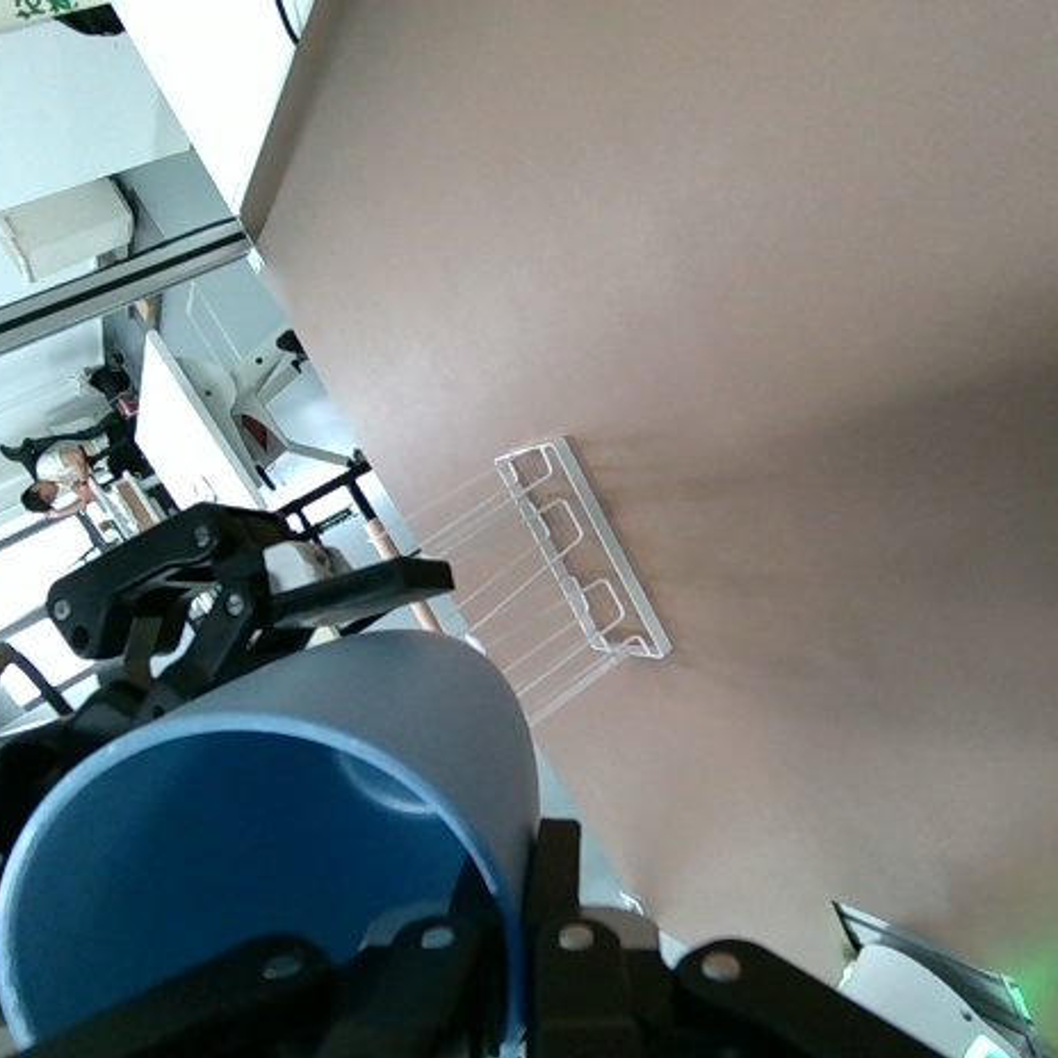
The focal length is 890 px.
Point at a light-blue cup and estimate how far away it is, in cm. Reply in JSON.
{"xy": [315, 799], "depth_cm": 20.1}
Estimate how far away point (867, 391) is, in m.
0.496
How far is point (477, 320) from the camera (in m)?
0.805
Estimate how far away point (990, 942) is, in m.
0.692
